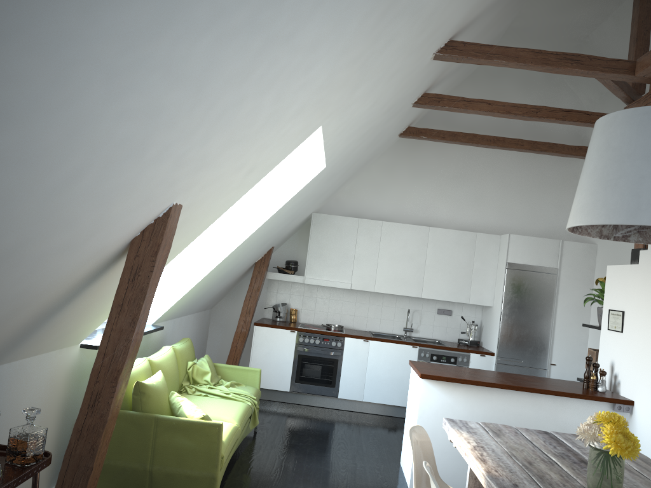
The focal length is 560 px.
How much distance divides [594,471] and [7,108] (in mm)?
2592

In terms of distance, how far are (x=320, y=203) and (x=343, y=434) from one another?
278cm

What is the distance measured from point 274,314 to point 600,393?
13.2 ft

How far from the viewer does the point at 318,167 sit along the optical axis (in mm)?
5186

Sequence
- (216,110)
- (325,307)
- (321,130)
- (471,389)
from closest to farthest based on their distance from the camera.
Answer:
1. (216,110)
2. (321,130)
3. (471,389)
4. (325,307)

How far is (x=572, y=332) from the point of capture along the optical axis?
6751 mm

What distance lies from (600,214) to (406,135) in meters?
5.05

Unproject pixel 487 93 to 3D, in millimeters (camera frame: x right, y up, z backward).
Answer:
(2207, 2051, -7689)

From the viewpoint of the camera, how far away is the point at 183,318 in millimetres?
6222

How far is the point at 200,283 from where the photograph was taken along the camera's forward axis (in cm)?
527

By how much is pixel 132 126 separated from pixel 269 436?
4.20 m

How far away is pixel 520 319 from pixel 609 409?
7.59 feet

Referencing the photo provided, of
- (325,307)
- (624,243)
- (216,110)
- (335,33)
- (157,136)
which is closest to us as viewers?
(157,136)

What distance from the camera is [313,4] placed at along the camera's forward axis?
6.93ft

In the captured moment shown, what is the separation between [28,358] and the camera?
10.2 ft

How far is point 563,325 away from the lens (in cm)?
676

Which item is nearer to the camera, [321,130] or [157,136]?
[157,136]

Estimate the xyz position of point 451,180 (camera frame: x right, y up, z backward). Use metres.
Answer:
(1.71, 0.86, -7.63)

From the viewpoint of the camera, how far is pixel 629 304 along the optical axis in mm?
4674

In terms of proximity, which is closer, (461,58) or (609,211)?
(609,211)

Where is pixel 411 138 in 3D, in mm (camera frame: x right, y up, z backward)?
(1123, 1372, -7351)

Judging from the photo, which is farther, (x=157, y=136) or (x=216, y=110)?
(x=216, y=110)

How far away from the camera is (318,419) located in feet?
20.5
